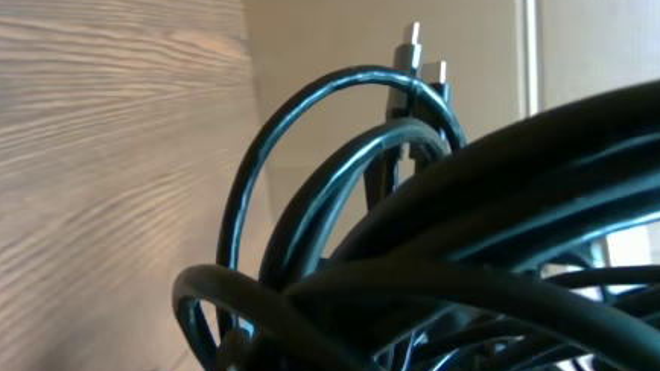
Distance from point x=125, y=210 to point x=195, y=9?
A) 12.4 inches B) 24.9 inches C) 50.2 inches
A
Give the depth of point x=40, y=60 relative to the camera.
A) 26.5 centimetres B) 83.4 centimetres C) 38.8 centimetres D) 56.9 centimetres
C
